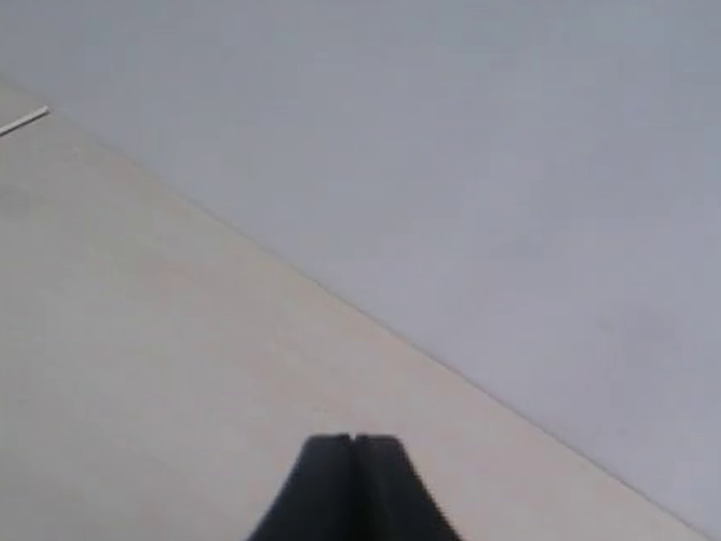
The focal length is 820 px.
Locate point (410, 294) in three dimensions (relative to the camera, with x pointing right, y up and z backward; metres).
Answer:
(0.046, -0.022, -0.749)

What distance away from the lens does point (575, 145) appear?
637 millimetres

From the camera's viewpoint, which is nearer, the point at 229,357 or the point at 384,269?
the point at 229,357

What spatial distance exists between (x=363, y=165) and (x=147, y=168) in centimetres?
21.4

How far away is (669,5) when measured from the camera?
567 mm

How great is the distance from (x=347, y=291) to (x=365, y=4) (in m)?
0.261

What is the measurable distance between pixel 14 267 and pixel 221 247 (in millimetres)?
188

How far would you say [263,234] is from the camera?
765 millimetres

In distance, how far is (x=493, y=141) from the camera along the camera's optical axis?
0.654 meters

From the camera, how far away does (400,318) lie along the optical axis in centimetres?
76.5

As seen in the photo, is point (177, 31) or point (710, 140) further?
point (177, 31)

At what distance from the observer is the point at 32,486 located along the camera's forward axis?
0.485 meters

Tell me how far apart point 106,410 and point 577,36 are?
418 mm

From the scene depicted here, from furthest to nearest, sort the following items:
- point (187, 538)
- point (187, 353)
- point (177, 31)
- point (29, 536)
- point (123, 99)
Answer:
point (123, 99) → point (177, 31) → point (187, 353) → point (187, 538) → point (29, 536)

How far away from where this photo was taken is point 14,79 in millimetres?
764

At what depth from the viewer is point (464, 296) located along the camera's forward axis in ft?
2.403

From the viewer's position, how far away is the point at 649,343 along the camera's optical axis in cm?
70.0

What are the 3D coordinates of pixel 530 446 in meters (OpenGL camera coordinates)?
(0.152, -0.158, -0.745)

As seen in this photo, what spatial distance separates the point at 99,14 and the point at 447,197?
0.333m

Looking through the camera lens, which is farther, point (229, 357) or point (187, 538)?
point (229, 357)

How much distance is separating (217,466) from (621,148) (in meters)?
0.375

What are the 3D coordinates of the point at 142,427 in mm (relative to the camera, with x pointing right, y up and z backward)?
(-146, -105, -553)

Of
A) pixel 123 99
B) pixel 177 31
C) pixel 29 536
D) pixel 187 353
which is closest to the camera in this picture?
pixel 29 536
